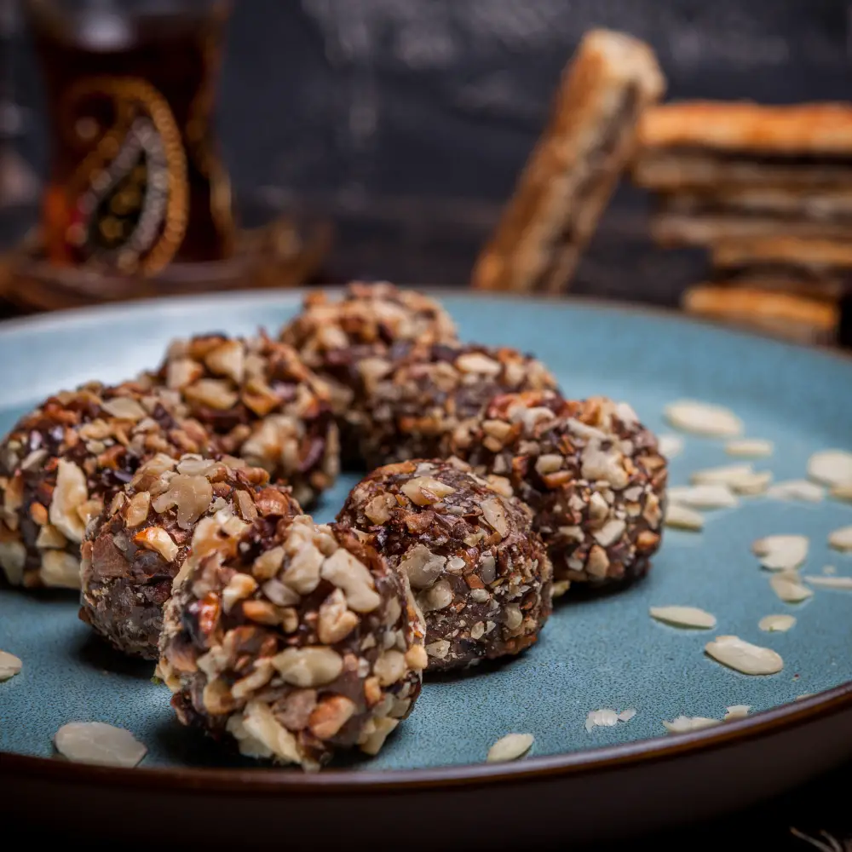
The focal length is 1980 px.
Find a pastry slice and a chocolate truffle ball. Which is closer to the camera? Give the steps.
Pastry slice: pixel (572, 165), depth ≈ 54.6 cm
Chocolate truffle ball: pixel (291, 641), depth ≈ 25.3 cm
Comparison: 25.3 < 54.6
Closer: chocolate truffle ball
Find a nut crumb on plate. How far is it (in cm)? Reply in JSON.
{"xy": [99, 744], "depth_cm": 27.1}
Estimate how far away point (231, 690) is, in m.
0.254
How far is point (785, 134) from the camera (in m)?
0.584
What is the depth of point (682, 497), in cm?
36.1
